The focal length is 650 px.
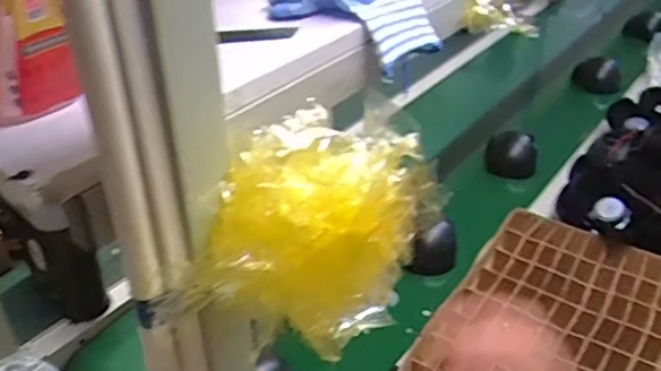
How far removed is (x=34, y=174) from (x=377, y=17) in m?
0.307

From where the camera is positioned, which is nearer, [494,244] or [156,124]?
[156,124]

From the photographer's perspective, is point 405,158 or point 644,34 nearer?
point 405,158

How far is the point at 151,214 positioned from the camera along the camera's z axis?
36.6cm

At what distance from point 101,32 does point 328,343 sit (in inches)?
8.71

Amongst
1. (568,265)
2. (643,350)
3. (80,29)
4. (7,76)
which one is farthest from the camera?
(568,265)

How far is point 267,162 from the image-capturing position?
39.1 cm

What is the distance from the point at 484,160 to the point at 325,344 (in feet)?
3.301

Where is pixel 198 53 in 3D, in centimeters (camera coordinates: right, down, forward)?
(-6.9, -6.9, 34.6)

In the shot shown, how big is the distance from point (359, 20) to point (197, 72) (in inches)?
8.99

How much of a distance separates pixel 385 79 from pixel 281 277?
10.29 inches

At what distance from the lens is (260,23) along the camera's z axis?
1.853ft

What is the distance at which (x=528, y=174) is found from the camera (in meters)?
1.283

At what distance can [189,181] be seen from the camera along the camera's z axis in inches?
14.47

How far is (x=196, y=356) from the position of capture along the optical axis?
0.439 metres

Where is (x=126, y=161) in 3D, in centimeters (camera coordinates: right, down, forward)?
(-10.8, -1.3, 34.4)

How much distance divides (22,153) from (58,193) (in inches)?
1.95

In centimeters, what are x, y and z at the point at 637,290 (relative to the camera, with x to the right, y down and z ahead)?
(44.0, 15.0, 92.9)

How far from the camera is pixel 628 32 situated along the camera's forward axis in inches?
71.82

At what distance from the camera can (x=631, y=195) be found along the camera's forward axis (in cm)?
100.4

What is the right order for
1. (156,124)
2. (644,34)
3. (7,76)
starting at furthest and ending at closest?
(644,34) > (7,76) > (156,124)

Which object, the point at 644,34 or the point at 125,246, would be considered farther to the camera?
the point at 644,34

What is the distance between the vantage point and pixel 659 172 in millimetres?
1084
